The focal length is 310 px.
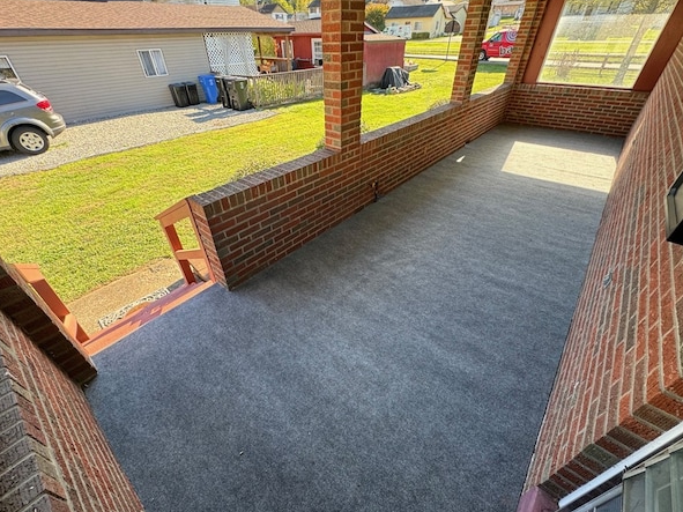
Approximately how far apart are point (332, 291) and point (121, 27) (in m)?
13.2

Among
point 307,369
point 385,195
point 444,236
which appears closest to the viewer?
point 307,369

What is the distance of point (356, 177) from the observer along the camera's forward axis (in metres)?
3.50

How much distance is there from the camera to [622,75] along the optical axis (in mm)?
6097

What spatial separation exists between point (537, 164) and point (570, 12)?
11.5 feet

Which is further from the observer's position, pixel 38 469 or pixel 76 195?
pixel 76 195

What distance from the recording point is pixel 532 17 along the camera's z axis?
6223 mm

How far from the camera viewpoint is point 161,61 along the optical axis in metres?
11.6

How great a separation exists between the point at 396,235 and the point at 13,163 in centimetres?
872

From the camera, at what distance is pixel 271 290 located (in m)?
2.65

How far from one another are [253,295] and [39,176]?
666 cm

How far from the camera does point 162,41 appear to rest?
11.5 m

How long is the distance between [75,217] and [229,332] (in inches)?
170

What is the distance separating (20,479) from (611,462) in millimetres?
1698

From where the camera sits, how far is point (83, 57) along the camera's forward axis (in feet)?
33.0

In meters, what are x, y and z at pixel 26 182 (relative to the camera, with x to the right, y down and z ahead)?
(-6.07, -1.42, 5.90)

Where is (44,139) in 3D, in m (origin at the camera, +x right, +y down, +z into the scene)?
(-7.07, -2.78, 7.33)

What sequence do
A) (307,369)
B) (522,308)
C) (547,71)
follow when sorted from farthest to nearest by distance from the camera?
(547,71) → (522,308) → (307,369)

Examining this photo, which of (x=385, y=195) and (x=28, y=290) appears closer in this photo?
(x=28, y=290)

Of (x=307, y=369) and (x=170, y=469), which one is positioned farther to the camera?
(x=307, y=369)

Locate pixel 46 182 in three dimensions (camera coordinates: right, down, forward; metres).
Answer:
(-5.65, -1.42, 5.89)

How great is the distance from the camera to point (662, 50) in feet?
18.3

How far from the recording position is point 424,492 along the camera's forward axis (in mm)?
1487
